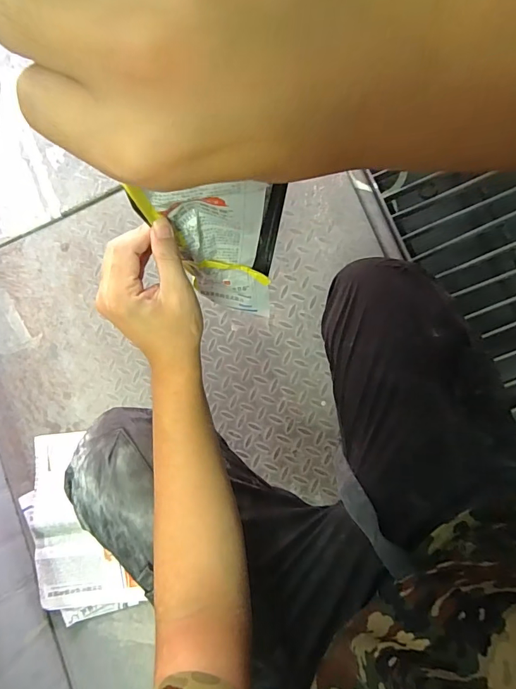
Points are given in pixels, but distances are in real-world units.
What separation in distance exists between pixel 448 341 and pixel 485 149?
38.9 centimetres

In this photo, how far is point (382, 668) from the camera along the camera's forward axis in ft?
1.036

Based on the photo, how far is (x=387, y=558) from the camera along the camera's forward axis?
419 millimetres

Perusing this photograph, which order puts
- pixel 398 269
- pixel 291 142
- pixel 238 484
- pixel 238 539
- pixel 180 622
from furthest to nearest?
1. pixel 398 269
2. pixel 238 484
3. pixel 238 539
4. pixel 180 622
5. pixel 291 142

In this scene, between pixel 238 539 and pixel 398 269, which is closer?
pixel 238 539

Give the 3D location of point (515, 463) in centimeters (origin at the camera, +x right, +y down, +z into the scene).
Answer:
(27.3, 13.0, 46.8)

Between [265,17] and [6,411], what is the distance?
3.100 ft

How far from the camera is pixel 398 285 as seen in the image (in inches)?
21.83

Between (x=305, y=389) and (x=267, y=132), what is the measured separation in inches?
27.84

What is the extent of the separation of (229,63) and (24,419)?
3.010 ft

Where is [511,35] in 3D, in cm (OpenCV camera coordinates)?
(6.5, -8.0, 12.2)

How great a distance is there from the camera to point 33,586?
76.9 centimetres

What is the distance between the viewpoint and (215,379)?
32.75 inches

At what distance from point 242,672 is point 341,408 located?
324mm

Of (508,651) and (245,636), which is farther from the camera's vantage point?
(245,636)

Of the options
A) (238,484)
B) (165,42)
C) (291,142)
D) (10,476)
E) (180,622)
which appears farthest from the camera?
(10,476)

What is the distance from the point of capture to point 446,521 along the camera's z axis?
43.4cm

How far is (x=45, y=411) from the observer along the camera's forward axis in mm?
848

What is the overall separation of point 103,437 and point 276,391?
0.423 metres

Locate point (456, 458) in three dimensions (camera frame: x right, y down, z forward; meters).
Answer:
(0.211, 0.125, 0.462)

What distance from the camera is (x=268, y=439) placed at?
2.645ft

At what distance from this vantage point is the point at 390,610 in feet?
1.201

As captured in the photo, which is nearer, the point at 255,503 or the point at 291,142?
the point at 291,142
